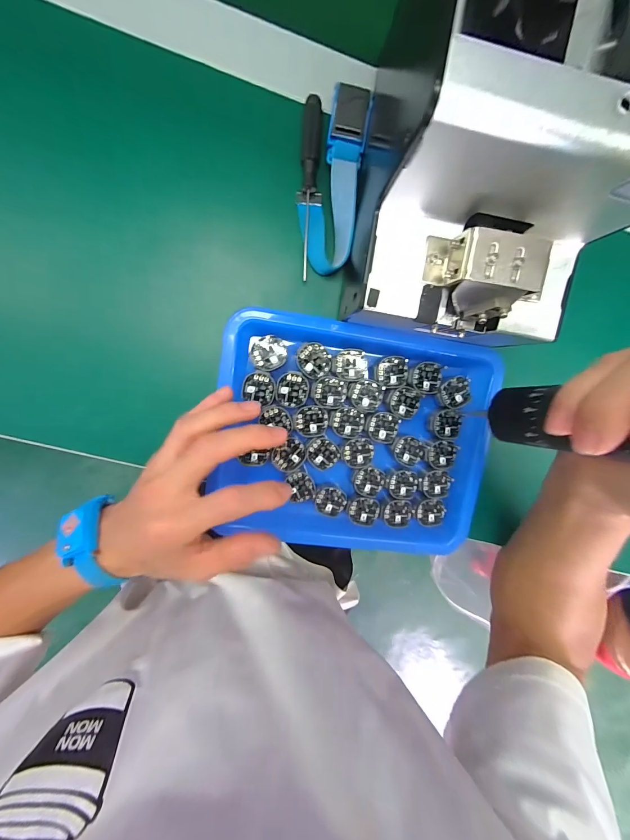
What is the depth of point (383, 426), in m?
0.26
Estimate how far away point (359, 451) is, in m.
0.26
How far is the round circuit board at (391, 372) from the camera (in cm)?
25.5
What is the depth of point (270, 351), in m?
0.24
